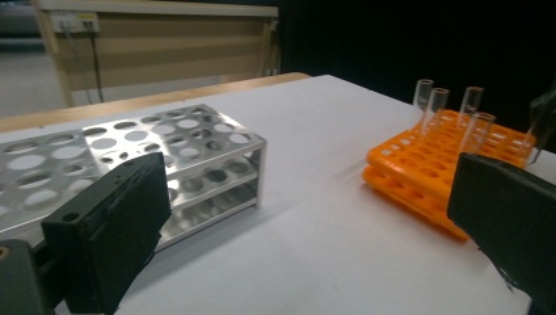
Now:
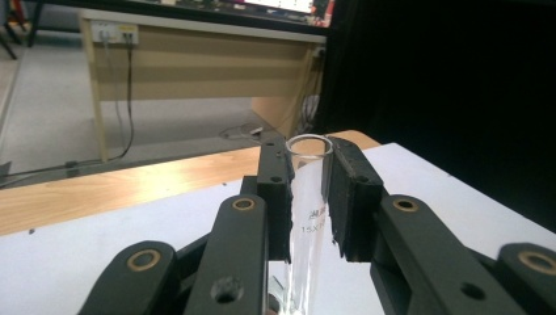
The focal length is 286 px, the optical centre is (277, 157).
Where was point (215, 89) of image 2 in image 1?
[181, 71]
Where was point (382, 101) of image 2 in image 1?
[335, 61]
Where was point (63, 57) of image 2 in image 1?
[23, 62]
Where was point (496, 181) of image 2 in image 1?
hidden
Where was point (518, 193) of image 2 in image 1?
hidden
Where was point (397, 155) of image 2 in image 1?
[327, 81]
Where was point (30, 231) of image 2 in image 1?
[40, 128]
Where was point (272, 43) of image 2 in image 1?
[229, 21]
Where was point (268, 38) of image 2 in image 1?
[225, 16]
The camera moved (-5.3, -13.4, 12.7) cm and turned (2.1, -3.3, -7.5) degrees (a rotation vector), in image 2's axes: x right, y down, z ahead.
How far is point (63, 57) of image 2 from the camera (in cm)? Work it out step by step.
Match in image 1: (23, 62)
Lens distortion: small
With the camera's turn undone = (23, 62) rotated by (-2.1, 3.3, 7.5) degrees = (67, 48)
Disparity in y = 48 − 57 = -9 px, too small to triangulate
Depth ≈ 285.8 cm
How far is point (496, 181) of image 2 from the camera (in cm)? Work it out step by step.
Match in image 1: hidden, so can't triangulate
Depth ≈ 97.9 cm
